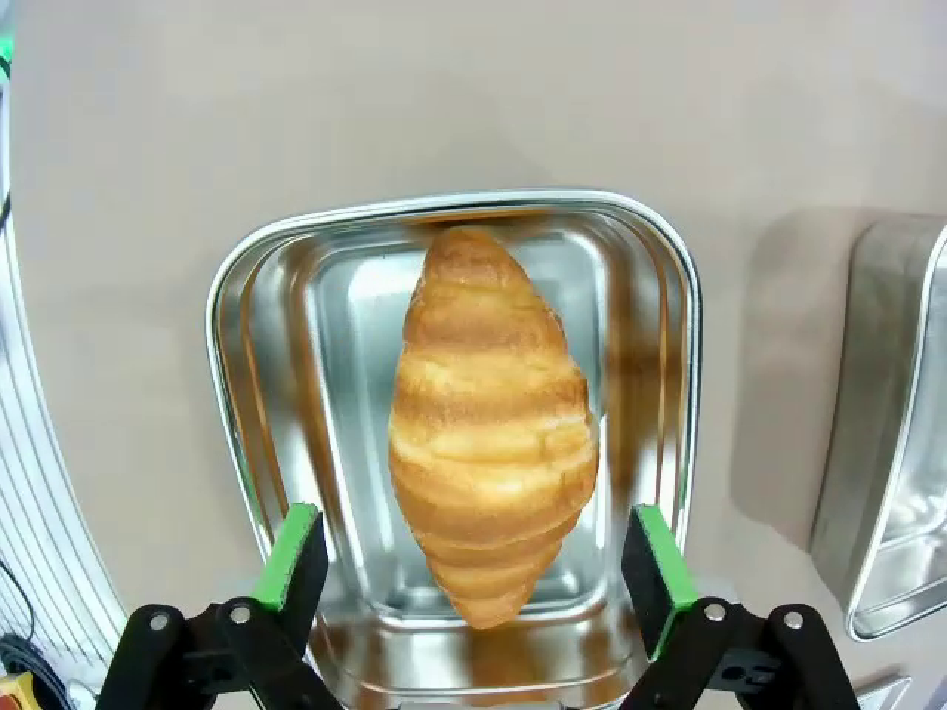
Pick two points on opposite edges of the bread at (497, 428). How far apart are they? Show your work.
Actual size: about 6.1 cm
Edges: (389, 428), (592, 428)
Size in pixels = 592 - 389 = 203 px
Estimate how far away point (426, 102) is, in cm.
16.2
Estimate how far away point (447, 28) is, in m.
0.154
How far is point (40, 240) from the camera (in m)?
0.174
